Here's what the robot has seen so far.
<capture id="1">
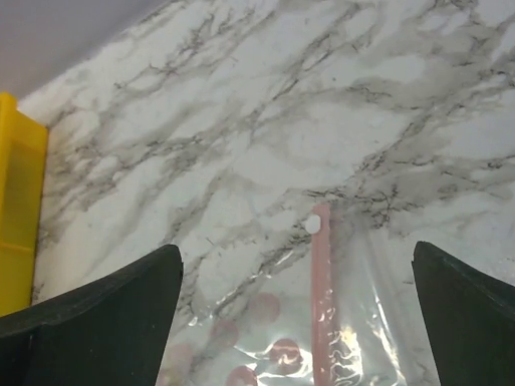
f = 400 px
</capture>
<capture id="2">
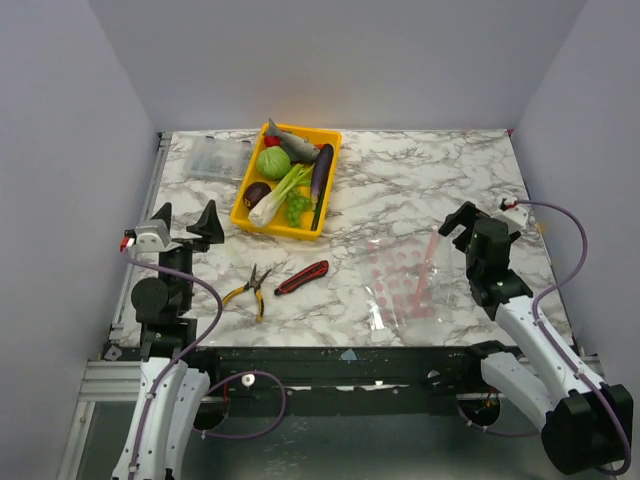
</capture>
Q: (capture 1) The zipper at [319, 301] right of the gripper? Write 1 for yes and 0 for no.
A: 1
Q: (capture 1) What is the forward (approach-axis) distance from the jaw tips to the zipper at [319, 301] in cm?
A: about 5.4 cm
